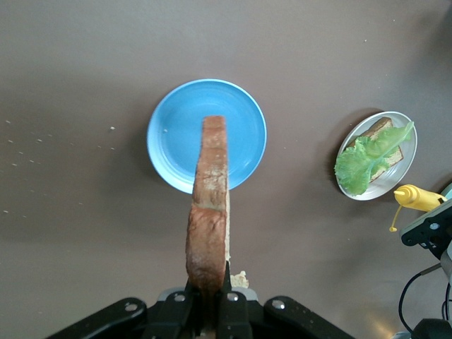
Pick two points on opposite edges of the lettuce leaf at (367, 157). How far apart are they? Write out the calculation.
Real size ~ 15.1 cm
Opposite edges: (340, 184), (397, 128)
Apparent size = sqrt((397 - 340)**2 + (184 - 128)**2) = 80 px
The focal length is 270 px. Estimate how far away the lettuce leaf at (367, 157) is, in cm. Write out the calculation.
Depth = focal length * real size / apparent size = 270 * 15.1 / 80 = 51.0 cm
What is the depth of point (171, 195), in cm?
50.0
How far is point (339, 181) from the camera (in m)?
0.567
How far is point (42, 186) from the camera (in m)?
0.429
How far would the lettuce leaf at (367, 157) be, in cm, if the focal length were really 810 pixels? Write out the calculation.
Depth = focal length * real size / apparent size = 810 * 15.1 / 80 = 152.9 cm
